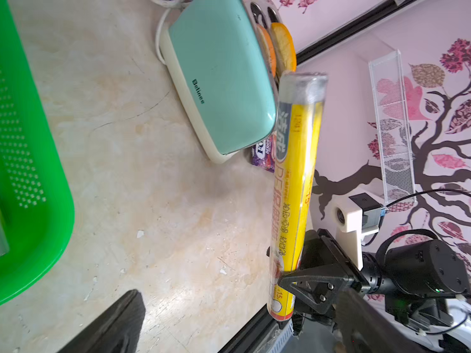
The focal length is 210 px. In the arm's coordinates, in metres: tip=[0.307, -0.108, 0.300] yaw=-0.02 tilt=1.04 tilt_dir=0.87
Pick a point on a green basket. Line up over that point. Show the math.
Green basket: at (10, 119)
Spot straight below the gripper: (81, 264)
Error right in the picture ≈ -0.093 m
Error up in the picture ≈ 0.133 m
Picture right, in the arm's axes = (cos(yaw), sin(yaw)) = (cos(-0.02), sin(-0.02)) = (1.000, -0.020)
Picture up, in the arm's axes = (-sin(yaw), cos(yaw)) = (0.020, 1.000)
Move = error right · picture right + error up · picture up = -0.093 · (1.000, -0.020) + 0.133 · (0.020, 1.000) = (-0.090, 0.135) m
Goal = tip + move = (0.307, -0.108) + (-0.090, 0.135) = (0.217, 0.027) m
Length of the move = √((-0.090)² + 0.135²) = 0.162 m
Lined up to begin with (within 0.02 m)? 0.162 ≥ 0.02, so no
